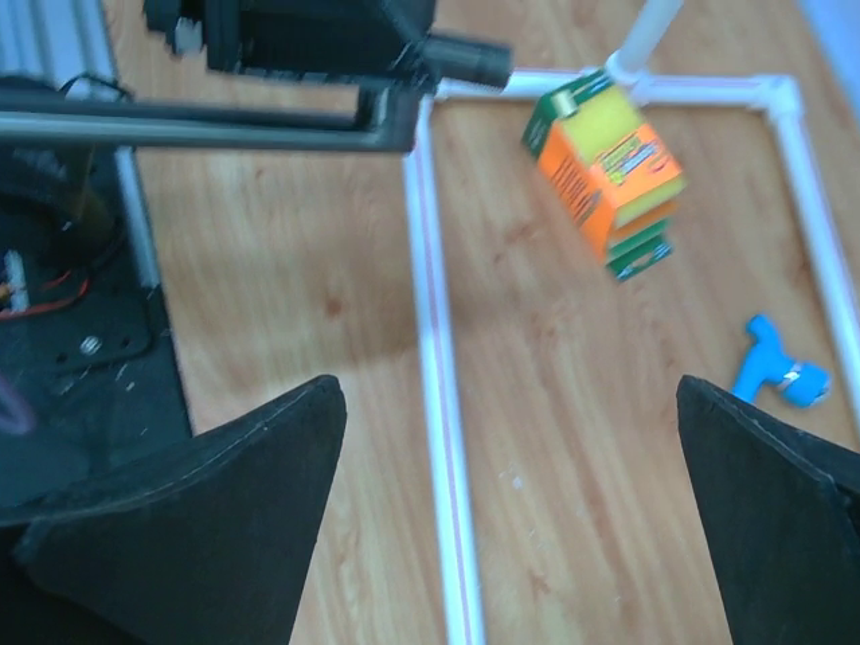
Q: I need the approach-axis distance from the fingertips to the board at (x=508, y=403).
A: 0.163 meters
